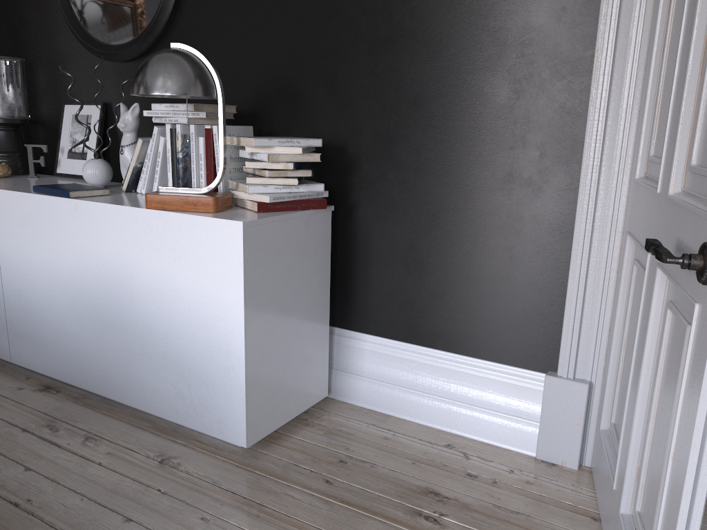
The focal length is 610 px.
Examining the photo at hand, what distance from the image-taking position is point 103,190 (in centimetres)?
262

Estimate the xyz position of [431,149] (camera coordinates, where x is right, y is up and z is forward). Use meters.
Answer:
(0.30, 0.49, 2.35)

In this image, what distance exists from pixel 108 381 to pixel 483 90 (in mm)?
1916

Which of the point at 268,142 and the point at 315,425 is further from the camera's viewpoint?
the point at 315,425

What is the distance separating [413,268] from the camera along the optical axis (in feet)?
8.16

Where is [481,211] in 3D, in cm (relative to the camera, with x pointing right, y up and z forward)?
(48, 25, 229)

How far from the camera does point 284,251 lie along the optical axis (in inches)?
89.2

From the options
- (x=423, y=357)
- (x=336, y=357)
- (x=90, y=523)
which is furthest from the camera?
(x=336, y=357)

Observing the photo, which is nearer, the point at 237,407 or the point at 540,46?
the point at 540,46

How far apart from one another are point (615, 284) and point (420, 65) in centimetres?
106

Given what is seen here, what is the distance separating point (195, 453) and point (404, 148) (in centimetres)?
141

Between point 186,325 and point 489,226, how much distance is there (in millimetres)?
1192

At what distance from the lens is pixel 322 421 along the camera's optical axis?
2.56 meters

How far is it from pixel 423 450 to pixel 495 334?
0.53m

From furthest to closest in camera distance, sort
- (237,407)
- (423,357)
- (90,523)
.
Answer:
(423,357) → (237,407) → (90,523)

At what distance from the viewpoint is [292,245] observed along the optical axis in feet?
7.57

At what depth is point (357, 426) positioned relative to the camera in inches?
99.4

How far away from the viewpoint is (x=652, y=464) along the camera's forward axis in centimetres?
145

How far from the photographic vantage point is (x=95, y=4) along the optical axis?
3075 millimetres

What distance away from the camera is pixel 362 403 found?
2699mm

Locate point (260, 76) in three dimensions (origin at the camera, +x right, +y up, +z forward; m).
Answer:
(-0.41, 0.88, 2.69)

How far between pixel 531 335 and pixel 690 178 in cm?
104

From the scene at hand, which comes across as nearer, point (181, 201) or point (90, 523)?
point (90, 523)
